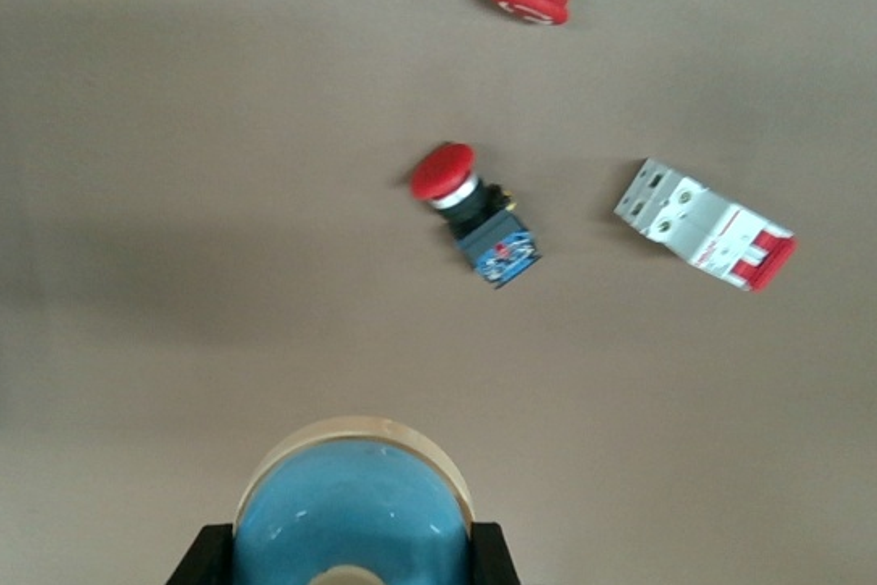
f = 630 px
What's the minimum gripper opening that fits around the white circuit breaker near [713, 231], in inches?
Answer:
about 1.4in
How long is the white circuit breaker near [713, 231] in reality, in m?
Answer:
about 0.089m
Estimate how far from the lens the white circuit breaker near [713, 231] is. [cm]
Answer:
about 31.3cm
